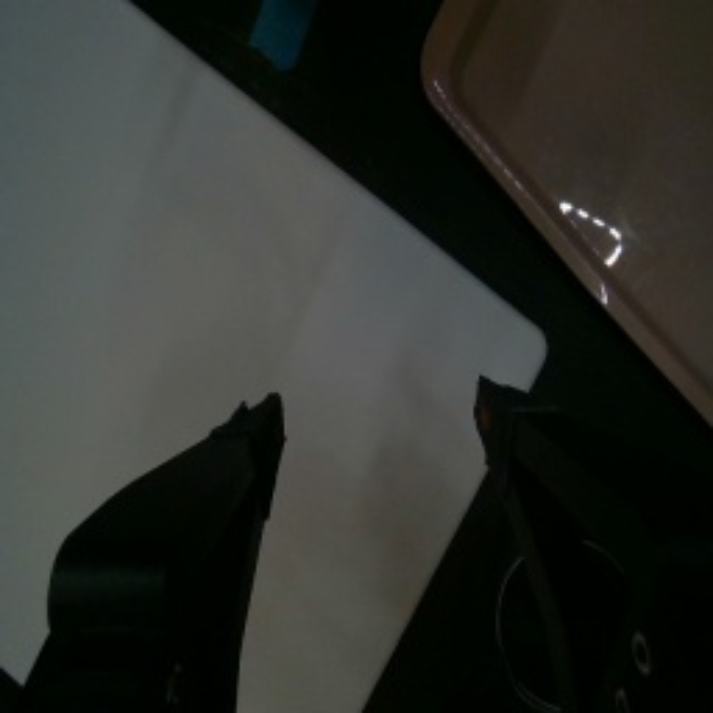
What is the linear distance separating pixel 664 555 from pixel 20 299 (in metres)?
0.27

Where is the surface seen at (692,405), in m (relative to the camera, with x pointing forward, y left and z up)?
(0.183, -0.141, -0.012)

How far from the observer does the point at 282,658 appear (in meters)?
0.22

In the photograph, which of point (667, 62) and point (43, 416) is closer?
point (667, 62)

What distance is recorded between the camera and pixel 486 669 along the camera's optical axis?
0.679 feet

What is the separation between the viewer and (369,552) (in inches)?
8.23

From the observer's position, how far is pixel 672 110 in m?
0.18

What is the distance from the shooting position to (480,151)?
7.33 inches

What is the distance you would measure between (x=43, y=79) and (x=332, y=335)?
0.17 m

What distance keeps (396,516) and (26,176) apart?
223 mm

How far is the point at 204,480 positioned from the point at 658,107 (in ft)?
0.68

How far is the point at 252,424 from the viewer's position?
119 mm

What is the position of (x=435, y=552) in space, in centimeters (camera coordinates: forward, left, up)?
(20.5, -3.7, -6.6)

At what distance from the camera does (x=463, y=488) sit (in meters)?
0.20

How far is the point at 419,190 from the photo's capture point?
19.8cm

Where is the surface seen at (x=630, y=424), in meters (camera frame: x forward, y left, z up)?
(0.193, -0.121, -0.019)

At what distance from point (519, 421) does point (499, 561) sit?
0.353 ft

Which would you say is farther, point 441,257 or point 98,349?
point 98,349

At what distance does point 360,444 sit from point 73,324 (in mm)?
152

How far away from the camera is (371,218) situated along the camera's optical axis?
0.20 m

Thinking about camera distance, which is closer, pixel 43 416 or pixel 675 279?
pixel 675 279
